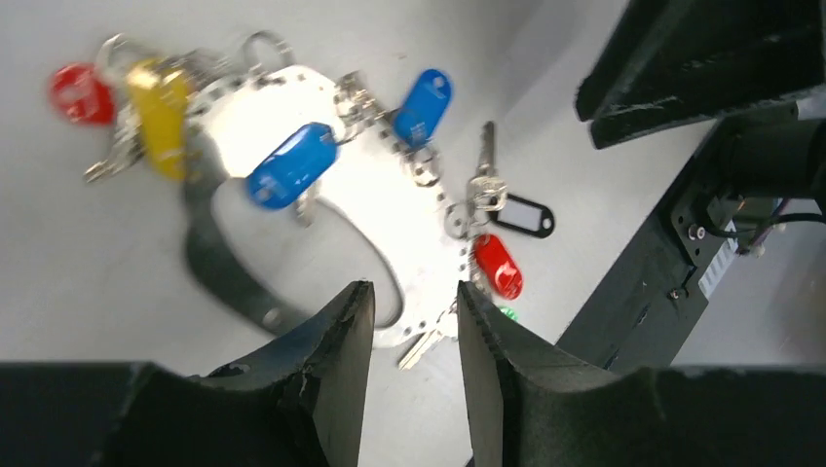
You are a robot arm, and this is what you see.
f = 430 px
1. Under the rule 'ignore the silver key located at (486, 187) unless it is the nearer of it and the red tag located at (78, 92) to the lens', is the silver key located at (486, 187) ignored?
yes
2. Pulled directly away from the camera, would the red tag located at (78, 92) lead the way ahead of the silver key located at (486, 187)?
no
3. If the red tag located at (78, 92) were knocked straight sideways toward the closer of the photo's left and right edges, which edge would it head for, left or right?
left
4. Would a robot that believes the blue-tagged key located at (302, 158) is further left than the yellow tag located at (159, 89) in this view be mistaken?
yes
